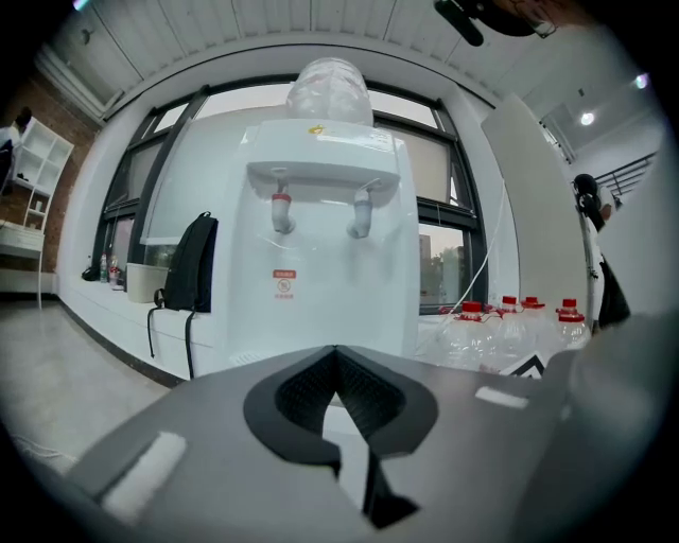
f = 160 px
what is distance of the point at [268, 180] to the camera
Answer in centimeters. Number only. 22.1
Could you estimate how far the point at [222, 334] is from the camera, in centimeters? Number only. 18.6
Which is farther out, the point at [469, 213] or the point at [264, 273]? point at [469, 213]
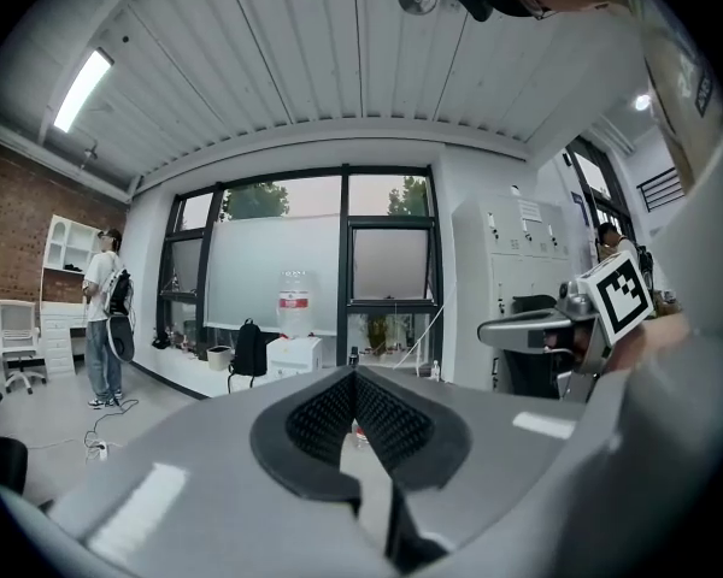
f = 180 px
what is distance of the point at [248, 305] to the camera
Answer in centimeters. Number only. 179.9
Could you estimate how far the point at [293, 235] is from the camera, in centimeters? Number only. 181.4
Which is farther out, the point at [245, 164] or the point at [493, 306]? point at [245, 164]
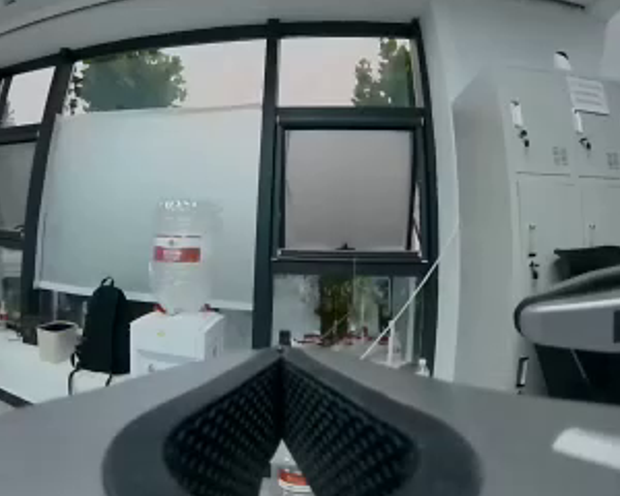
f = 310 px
what is distance of the point at [445, 94] to the camera
Answer in centimeters. Number only. 145.6
Could you estimate how far the point at [342, 34] is from the camera, in centimeters? Number only. 176.8
Which is farther out, the point at [170, 118] or the point at [453, 48]? point at [170, 118]
